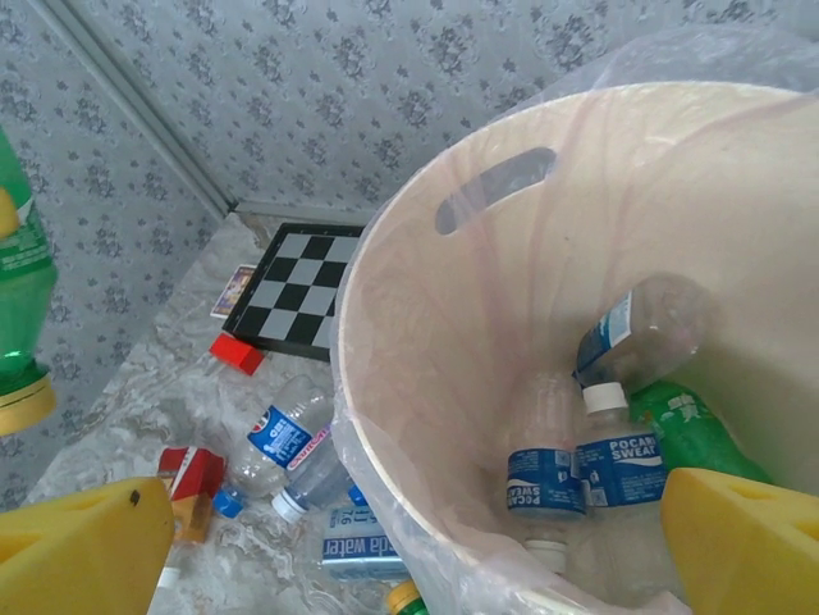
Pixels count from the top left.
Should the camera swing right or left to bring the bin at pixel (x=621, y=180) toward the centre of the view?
Right.

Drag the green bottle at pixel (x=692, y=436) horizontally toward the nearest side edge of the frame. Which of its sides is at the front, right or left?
Right.

